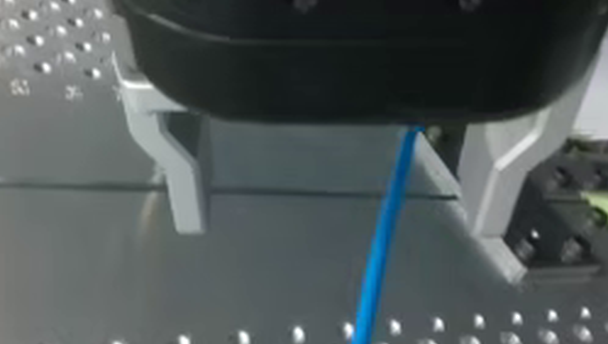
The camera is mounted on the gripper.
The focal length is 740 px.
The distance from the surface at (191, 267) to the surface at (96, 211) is 0.037 m.
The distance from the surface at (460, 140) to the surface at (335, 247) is 0.126 m.
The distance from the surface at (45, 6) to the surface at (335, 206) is 0.163 m.
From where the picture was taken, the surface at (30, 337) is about 0.201 m away.
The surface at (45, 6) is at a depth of 0.339 m.
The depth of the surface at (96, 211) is 0.248 m.
